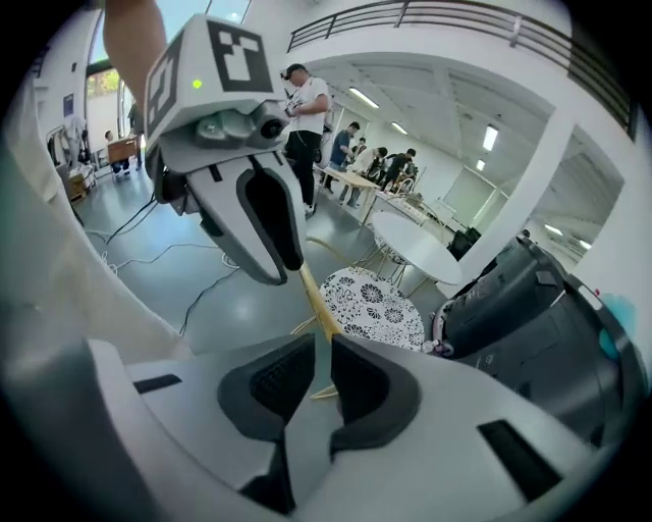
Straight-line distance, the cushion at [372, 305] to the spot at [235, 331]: 73.6 cm.
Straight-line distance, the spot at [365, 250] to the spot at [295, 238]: 164.4 cm.
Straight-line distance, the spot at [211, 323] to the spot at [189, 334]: 13.8 cm.
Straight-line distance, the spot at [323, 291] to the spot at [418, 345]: 37.5 cm.
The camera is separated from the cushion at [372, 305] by 55.5 cm.
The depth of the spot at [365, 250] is 171.0 cm.
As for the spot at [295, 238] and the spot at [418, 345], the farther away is the spot at [418, 345].
